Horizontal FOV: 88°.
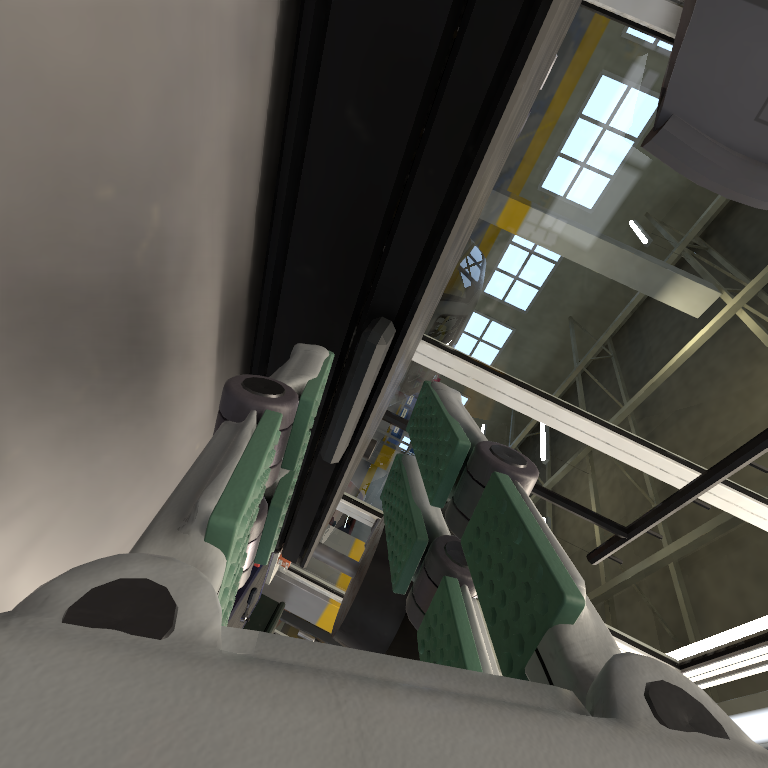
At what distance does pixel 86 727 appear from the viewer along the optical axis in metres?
0.024

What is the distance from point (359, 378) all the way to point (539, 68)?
13.6 cm

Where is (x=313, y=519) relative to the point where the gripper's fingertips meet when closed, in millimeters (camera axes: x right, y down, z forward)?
(-38, 66, 131)

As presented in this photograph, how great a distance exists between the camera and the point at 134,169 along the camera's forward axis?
3.46 inches

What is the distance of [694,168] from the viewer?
0.757m

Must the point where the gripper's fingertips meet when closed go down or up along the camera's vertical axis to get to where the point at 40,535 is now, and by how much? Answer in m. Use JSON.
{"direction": "down", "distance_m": 0.021}

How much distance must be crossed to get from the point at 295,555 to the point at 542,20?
1.016ft

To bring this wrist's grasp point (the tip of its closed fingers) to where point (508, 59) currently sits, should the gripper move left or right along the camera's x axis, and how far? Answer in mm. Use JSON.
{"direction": "right", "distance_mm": 41}

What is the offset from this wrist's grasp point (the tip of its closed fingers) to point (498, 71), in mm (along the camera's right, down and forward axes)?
(39, -107, -20)

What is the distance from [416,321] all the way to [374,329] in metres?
0.020

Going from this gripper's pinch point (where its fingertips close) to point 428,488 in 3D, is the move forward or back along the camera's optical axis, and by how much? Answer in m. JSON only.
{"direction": "back", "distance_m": 0.022}

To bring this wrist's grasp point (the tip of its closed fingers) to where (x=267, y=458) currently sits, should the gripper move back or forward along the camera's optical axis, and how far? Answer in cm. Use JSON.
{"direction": "back", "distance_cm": 6.1}

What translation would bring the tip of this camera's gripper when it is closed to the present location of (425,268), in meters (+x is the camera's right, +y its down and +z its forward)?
(0.023, -0.064, 0.017)

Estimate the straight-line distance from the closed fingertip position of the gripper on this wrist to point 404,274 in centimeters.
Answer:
6.7

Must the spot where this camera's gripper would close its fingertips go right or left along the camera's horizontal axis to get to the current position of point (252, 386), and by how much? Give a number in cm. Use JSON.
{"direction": "left", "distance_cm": 1.9}

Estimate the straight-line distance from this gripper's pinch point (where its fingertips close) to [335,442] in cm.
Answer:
5.7

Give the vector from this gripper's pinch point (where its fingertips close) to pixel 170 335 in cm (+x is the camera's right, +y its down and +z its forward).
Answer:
(-6.1, -3.8, 0.1)

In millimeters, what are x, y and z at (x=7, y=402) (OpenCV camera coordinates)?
(-81, 4, 85)

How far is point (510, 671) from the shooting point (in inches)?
2.41

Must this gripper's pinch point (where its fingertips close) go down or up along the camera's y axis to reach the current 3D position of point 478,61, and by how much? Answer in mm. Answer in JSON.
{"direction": "up", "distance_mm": 109}
